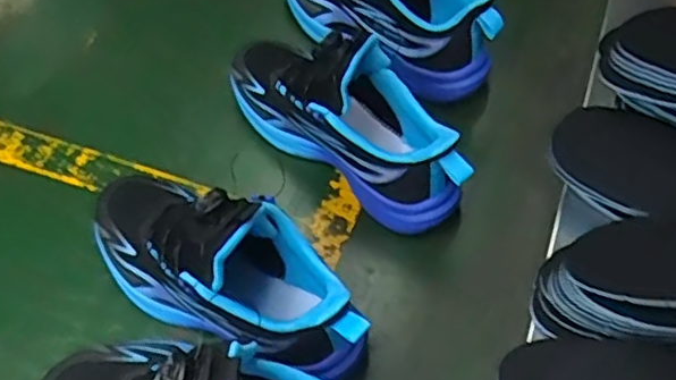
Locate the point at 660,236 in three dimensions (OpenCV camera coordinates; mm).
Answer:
(231, 33, 499)

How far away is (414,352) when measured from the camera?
0.542 metres

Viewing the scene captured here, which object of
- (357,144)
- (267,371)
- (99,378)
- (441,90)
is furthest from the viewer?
(441,90)

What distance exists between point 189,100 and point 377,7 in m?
0.195

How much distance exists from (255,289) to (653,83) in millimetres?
341

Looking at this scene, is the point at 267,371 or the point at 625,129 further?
the point at 625,129

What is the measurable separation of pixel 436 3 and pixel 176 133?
0.265 m

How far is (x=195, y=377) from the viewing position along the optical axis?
39.9 cm

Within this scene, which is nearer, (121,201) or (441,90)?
(121,201)

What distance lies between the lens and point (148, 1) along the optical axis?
73.6cm

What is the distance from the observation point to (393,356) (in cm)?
54.4

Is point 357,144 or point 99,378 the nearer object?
point 99,378

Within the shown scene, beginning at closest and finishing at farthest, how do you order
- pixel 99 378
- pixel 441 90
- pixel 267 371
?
pixel 267 371 < pixel 99 378 < pixel 441 90

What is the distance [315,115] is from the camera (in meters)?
0.543

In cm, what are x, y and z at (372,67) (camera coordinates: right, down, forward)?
(2.7, -9.6, 55.3)

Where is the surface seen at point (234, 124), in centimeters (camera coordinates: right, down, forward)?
(-9.5, -6.0, 65.3)

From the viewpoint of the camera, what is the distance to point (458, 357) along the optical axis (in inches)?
21.10

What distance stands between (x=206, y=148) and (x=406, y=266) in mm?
211

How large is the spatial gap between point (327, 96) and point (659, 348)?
0.294 meters

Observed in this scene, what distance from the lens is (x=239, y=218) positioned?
442mm

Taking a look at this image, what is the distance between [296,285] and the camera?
544mm

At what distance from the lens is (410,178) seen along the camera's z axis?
55.5cm

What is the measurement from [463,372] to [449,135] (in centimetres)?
17.8
